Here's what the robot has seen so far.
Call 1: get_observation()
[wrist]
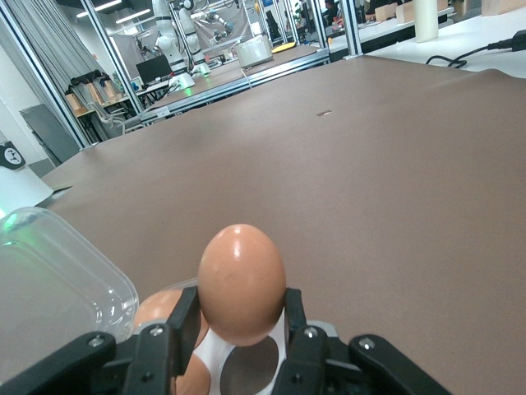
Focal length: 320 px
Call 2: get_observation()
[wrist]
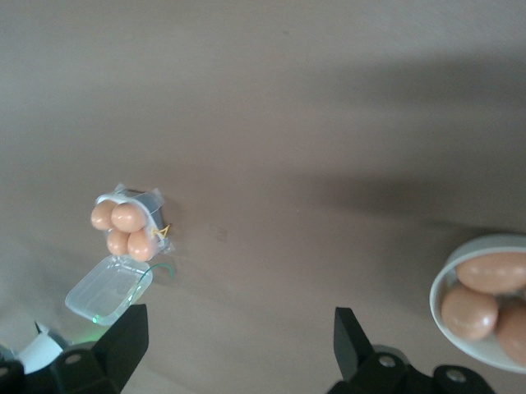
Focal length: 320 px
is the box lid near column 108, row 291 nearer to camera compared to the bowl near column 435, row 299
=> Nope.
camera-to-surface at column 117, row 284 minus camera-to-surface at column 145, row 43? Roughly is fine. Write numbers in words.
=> Eleven centimetres.
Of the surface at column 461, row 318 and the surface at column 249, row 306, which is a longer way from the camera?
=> The surface at column 249, row 306.
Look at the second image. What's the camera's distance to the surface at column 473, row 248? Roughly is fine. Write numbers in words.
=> Twenty-six centimetres.
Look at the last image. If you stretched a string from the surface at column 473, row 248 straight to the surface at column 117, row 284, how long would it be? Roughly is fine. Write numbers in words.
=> Forty-seven centimetres.
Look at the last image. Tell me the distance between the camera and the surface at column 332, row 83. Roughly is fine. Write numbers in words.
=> Twenty-nine centimetres.
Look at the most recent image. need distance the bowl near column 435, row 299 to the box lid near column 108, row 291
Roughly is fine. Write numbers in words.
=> Forty-three centimetres.
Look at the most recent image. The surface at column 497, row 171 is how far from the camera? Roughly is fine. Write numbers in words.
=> Twenty-six centimetres.
